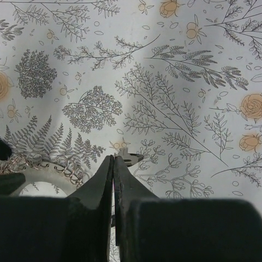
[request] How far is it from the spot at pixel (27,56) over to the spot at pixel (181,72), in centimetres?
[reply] roughly 19.4 cm
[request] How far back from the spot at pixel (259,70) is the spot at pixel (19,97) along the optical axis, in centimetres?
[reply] It's 3.8 cm deeper.
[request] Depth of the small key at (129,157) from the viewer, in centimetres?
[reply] I'd estimate 25.6 cm.
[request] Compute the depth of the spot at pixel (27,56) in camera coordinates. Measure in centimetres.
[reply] 26.7 cm or so.
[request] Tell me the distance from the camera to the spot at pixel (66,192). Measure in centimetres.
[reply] About 27.0 cm.
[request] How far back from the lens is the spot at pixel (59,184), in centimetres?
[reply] About 27.1 cm.
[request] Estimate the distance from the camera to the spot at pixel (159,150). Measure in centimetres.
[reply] Roughly 25.4 cm.
